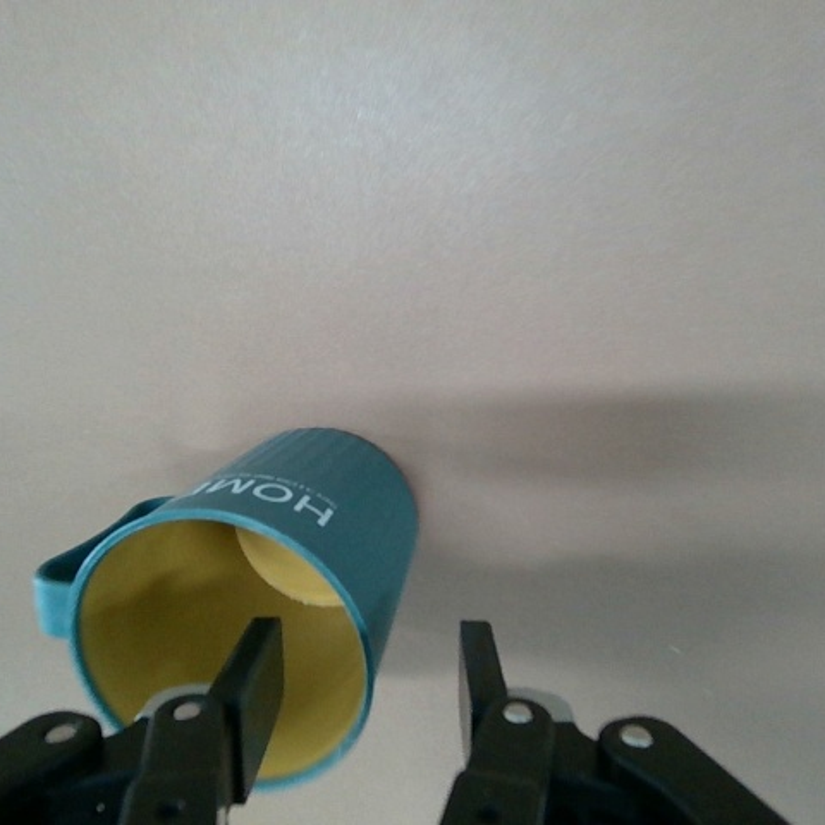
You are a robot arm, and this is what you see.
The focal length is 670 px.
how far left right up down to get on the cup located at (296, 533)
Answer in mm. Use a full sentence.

You point straight at the cup located at (296, 533) after moving 19 mm to the left and 30 mm up.

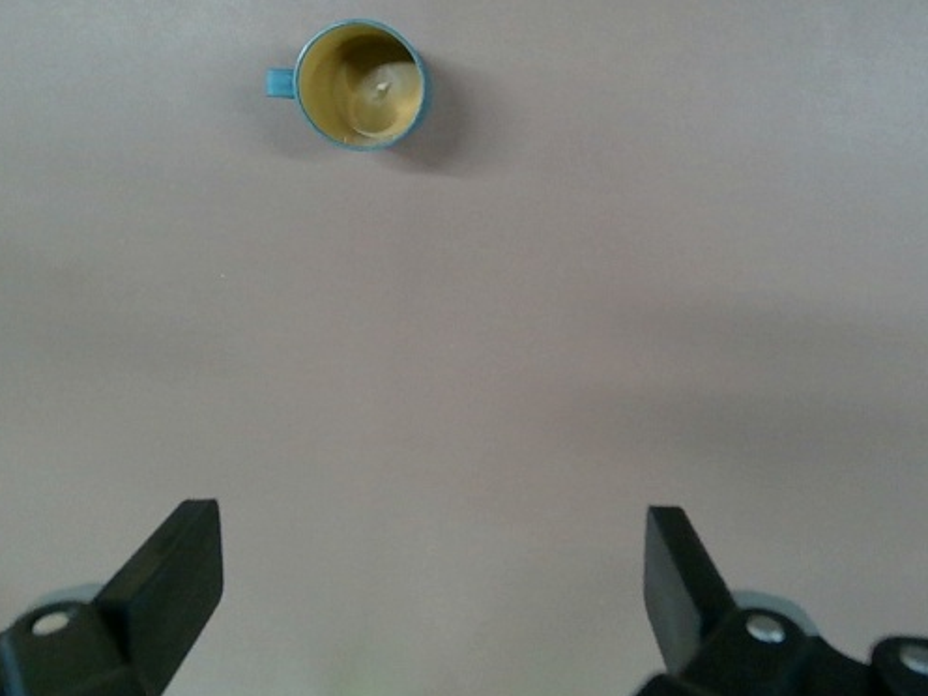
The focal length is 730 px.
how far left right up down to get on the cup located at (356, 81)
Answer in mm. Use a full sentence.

You point straight at the cup located at (356, 81) after moving 85 mm to the left and 147 mm up.

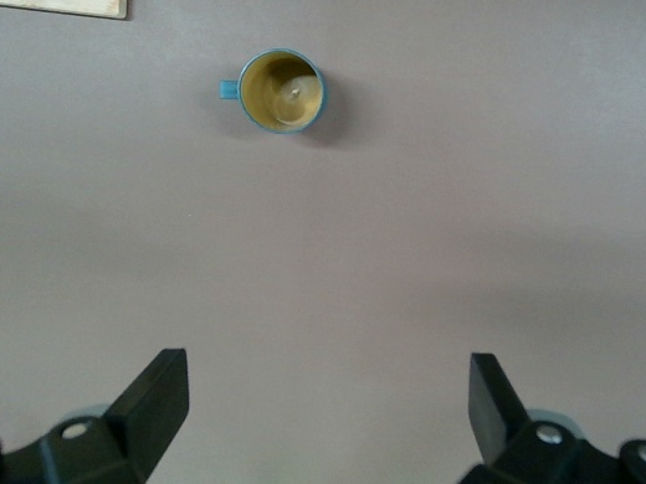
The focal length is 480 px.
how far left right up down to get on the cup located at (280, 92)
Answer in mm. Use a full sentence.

You point straight at the cup located at (280, 92) after moving 83 mm to the left and 124 mm up.

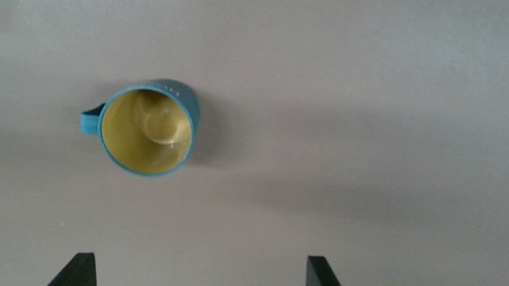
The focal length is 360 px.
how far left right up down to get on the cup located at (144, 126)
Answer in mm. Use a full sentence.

You point straight at the cup located at (144, 126) after moving 81 mm to the left and 38 mm up.

